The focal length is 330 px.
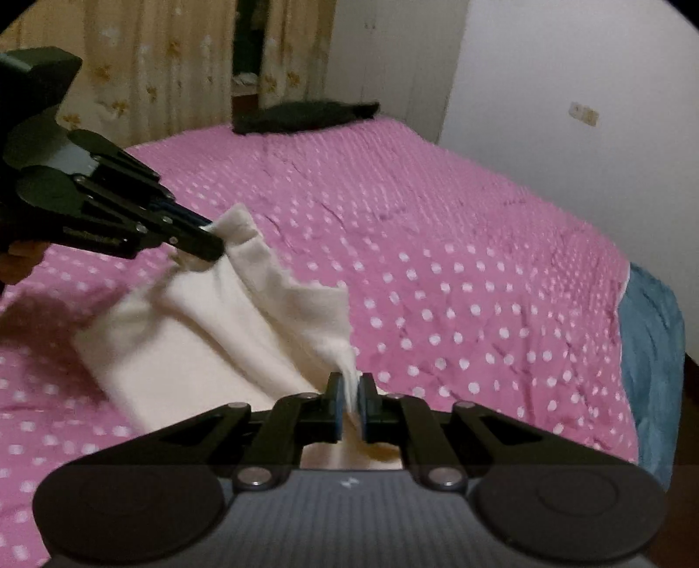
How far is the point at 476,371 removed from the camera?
251 millimetres

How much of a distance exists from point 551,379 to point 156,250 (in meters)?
0.437

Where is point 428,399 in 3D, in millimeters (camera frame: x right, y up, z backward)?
(61, -75, -238)

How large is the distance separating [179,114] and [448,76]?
1.646 m

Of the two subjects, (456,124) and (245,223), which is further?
(456,124)

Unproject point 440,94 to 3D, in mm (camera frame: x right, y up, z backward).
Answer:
(570, 1302, -1679)

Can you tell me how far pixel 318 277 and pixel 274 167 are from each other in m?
0.412

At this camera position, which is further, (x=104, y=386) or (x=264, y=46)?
(x=264, y=46)

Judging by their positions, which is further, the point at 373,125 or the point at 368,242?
the point at 373,125

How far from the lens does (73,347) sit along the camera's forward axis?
0.203m

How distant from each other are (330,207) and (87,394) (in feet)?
1.247

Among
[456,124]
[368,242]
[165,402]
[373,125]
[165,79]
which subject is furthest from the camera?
[456,124]

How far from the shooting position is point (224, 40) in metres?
1.337

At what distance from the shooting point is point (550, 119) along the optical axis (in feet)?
4.498

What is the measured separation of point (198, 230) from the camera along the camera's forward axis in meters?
0.192

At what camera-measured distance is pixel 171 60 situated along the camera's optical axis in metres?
1.215

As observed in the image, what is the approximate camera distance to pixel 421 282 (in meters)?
0.298

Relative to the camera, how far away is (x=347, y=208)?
1.523 feet

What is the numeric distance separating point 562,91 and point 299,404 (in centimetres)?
205.3

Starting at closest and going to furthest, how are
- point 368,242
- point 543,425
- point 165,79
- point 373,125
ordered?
point 543,425 → point 368,242 → point 373,125 → point 165,79

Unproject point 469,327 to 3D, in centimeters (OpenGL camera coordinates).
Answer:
(10.5, -2.2, -27.0)

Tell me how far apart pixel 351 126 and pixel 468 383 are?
99.6cm

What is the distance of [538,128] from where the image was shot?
1450 mm
